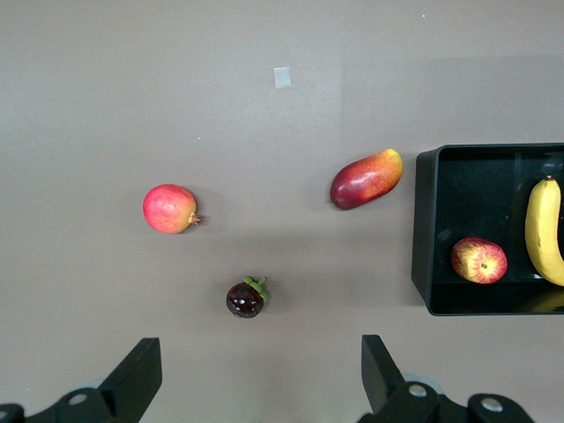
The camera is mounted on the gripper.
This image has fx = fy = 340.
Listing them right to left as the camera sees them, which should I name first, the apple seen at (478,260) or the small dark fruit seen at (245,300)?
the apple
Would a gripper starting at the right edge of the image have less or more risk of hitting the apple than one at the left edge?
more
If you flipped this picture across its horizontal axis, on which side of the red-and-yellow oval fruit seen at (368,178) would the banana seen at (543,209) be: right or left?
right
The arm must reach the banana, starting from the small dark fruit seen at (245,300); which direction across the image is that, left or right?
right
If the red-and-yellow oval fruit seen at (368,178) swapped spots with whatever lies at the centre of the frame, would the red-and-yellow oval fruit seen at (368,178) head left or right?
left
